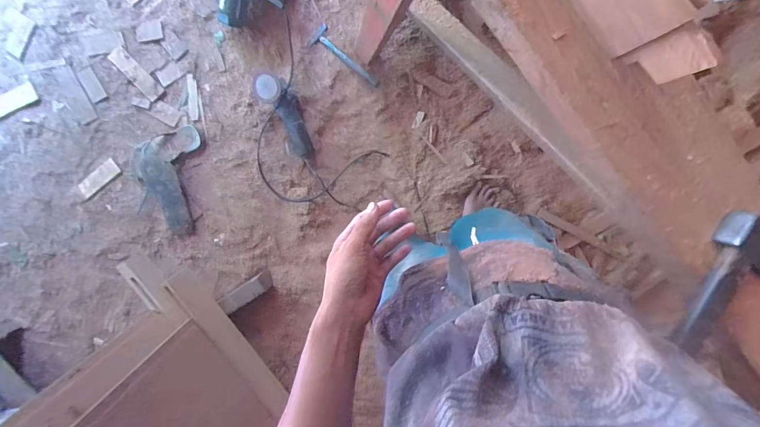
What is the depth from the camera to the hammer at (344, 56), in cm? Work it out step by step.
Edge pixels: (319, 26), (375, 87)
True size across the line of sight: about 26.2 cm
Size in the image = sqrt((375 - 319)^2 + (87 - 26)^2) = 83 px
Focal length: about 380 px
Depth = focal length * true size / size in the image = 380 * 26.2 / 83 = 120.0 cm
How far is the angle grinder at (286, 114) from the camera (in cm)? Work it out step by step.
Edge pixels: (260, 73), (312, 158)
True size across the line of sight: about 31.6 cm
Size in the image = sqrt((312 - 260)^2 + (158 - 73)^2) = 100 px
Depth = focal length * true size / size in the image = 380 * 31.6 / 100 = 120.1 cm
